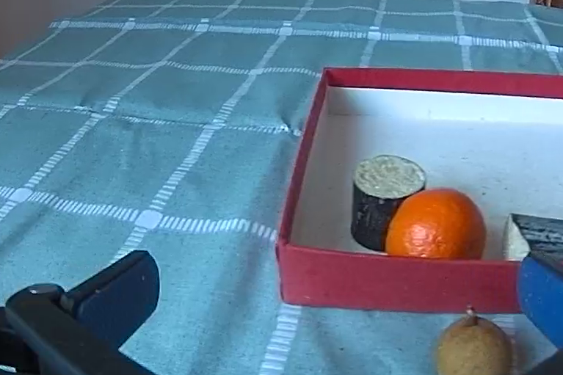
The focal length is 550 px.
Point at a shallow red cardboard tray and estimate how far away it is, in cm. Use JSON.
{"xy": [400, 277], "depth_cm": 20.0}
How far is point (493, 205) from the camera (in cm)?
27.7
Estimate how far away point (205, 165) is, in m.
0.316
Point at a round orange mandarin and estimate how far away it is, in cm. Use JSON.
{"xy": [435, 224], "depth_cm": 20.2}
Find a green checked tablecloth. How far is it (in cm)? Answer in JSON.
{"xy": [61, 156], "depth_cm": 31.8}
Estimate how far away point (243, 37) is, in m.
0.527
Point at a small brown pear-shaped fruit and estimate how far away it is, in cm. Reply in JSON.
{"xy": [473, 354], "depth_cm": 16.8}
